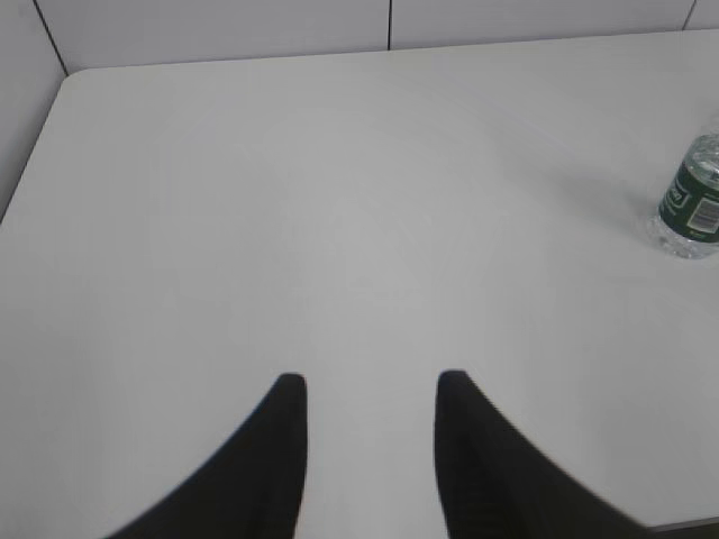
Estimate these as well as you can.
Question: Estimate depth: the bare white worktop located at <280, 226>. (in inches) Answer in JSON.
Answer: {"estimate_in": 19.3}

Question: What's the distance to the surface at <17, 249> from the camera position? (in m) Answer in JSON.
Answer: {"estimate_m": 0.483}

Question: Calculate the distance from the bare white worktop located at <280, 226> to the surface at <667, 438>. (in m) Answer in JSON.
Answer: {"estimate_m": 0.330}

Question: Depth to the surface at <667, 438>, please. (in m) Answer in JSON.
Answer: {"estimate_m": 0.352}

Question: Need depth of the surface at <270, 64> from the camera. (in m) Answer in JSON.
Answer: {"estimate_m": 0.677}

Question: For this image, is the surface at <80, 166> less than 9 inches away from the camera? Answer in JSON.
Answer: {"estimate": false}

